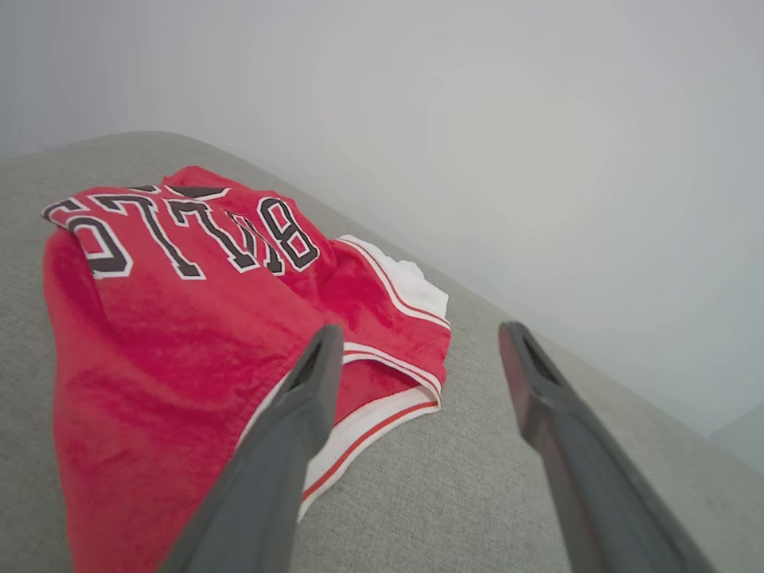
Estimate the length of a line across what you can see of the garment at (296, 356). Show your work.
True span ≈ 24.1 cm
Endpoints: (55, 379), (448, 342)
Span in pixels = √((448 - 55)² + (379 - 342)²) = 395 px
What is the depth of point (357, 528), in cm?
19.9
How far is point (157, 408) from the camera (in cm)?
16.5
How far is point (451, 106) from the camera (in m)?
0.507
